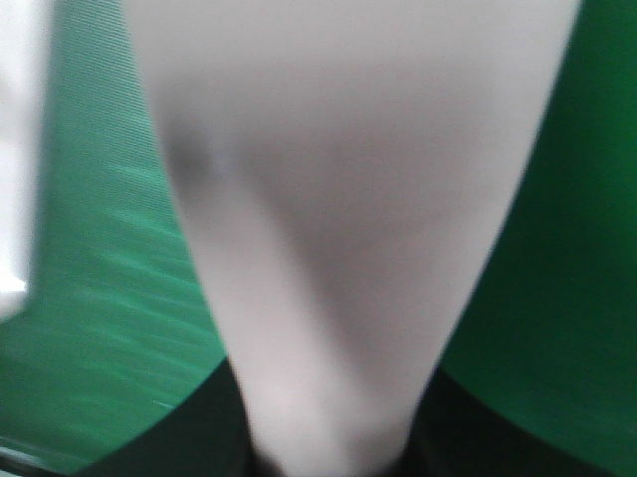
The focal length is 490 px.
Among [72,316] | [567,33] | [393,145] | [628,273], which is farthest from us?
[72,316]

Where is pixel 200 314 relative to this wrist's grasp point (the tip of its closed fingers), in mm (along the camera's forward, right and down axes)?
(92, -51, 10)

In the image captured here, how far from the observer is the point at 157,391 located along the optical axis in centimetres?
22.6

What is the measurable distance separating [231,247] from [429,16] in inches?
1.76

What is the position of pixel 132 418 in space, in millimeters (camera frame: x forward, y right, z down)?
(232, -87, 93)

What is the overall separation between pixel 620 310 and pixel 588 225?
0.039 m

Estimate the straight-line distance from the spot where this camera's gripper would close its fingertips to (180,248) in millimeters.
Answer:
104

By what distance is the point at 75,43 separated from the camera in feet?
0.595

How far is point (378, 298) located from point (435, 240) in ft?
0.044

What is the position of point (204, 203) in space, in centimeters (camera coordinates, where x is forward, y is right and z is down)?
(8.3, -1.9, -0.3)

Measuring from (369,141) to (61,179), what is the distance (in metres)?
0.174

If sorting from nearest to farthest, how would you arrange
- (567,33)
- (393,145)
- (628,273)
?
(393,145), (567,33), (628,273)

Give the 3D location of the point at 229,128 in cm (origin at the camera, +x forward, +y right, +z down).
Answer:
(8.2, -1.5, -1.5)

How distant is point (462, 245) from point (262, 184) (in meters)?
0.040

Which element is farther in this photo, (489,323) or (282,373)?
(489,323)

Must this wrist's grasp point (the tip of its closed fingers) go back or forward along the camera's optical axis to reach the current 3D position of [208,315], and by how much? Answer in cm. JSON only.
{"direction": "forward", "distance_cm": 9.1}

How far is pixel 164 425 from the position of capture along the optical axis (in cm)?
7.6

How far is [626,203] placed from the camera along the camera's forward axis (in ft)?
0.590

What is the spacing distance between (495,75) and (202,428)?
7.0 cm

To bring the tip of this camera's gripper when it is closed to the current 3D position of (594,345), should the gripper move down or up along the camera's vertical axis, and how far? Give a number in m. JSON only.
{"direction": "down", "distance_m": 0.020}

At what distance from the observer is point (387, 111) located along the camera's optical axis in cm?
7.0

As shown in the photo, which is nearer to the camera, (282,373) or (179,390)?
(282,373)

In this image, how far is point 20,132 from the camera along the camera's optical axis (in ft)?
0.630

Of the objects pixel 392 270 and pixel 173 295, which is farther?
pixel 173 295

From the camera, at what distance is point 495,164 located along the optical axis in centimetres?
11.8

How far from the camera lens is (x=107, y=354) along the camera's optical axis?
0.731 feet

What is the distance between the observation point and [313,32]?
0.221 feet
